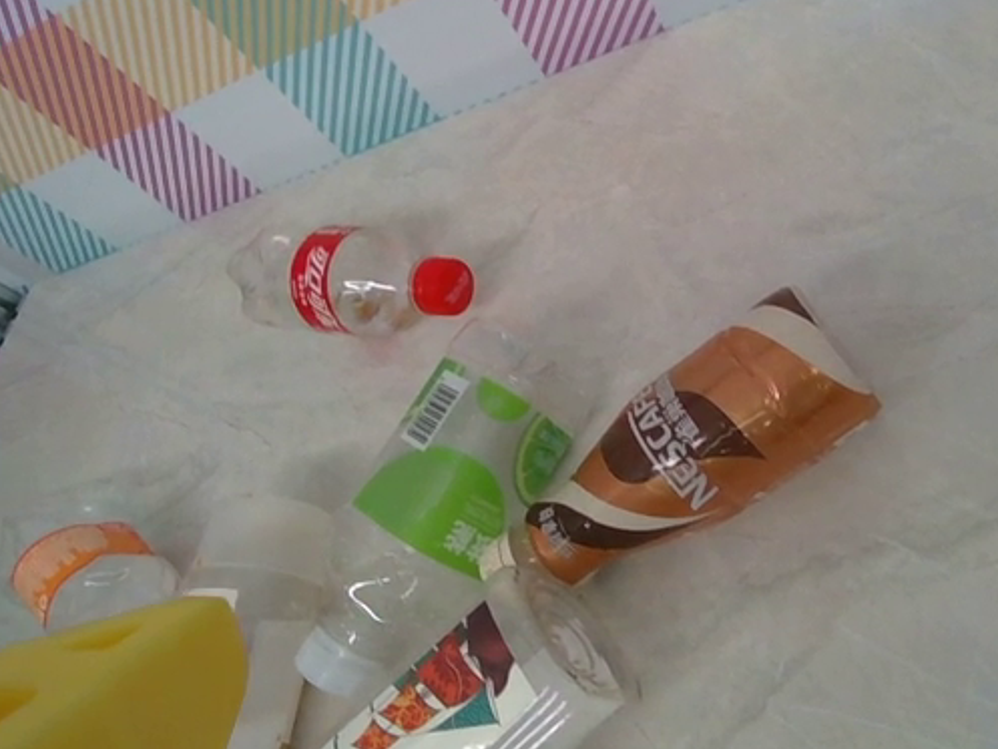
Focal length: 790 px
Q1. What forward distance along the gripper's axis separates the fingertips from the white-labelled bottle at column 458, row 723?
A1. About 0.096 meters.

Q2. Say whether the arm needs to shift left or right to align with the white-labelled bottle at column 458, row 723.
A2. Left.

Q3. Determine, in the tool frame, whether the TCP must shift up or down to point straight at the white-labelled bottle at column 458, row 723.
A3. Down.

